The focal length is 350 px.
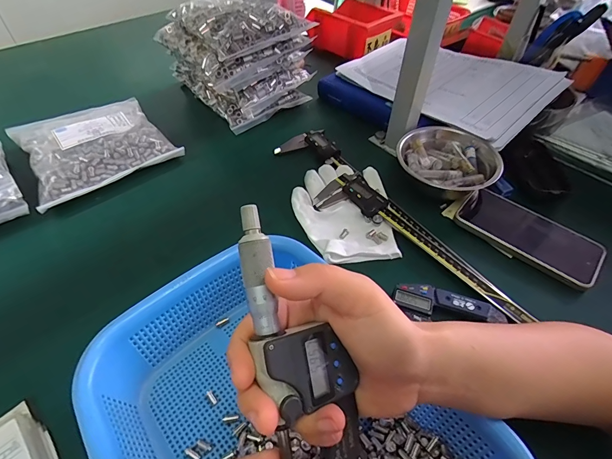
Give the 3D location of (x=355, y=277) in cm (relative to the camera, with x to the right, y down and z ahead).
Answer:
(2.5, 2.4, 17.4)

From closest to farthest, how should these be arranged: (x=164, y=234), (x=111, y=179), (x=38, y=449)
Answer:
(x=38, y=449), (x=164, y=234), (x=111, y=179)

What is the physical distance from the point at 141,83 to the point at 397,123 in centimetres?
53.8

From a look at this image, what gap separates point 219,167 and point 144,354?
0.300 m

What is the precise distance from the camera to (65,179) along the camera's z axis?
443 mm

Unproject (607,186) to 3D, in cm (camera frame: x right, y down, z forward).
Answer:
(42.0, -6.0, 48.1)

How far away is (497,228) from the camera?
0.408 metres

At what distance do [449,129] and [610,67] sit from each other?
9.96 inches

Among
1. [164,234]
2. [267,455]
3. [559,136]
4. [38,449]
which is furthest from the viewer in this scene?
[559,136]

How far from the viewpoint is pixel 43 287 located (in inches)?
15.16

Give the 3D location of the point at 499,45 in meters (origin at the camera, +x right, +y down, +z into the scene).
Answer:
(0.344, -0.328, 0.614)

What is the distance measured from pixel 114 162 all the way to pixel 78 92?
353 mm

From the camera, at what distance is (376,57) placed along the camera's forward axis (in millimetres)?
612

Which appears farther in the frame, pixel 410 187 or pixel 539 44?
pixel 539 44

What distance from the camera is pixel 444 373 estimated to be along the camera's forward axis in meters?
0.190

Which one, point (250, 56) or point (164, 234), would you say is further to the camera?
point (250, 56)

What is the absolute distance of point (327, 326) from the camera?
0.616 ft

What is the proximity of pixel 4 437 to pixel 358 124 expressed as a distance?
0.546 metres

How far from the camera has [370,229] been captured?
421 mm

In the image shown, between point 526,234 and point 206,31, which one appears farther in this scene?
point 206,31

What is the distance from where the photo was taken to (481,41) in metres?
0.643

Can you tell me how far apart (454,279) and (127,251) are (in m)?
0.377

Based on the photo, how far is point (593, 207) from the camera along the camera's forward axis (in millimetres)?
441
